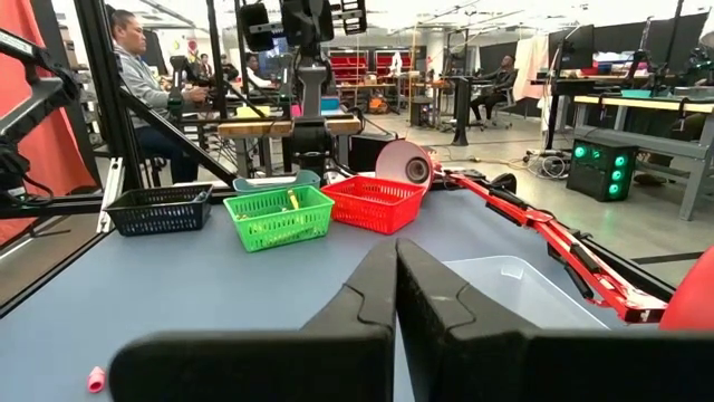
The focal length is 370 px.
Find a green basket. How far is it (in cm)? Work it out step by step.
Pixel: (271, 227)
Edges: (236, 225), (331, 208)
Span in the image = √((331 − 236)² + (225 − 208)²) = 97 px
Real span ≈ 14.0 cm
Distance = focal length × real span ÷ span in the image = 370 × 14.0 ÷ 97 = 53.4 cm
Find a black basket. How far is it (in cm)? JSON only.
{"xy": [164, 210], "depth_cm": 58.4}
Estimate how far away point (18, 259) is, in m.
2.282
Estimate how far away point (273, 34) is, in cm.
53.9
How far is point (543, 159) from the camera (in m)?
3.555
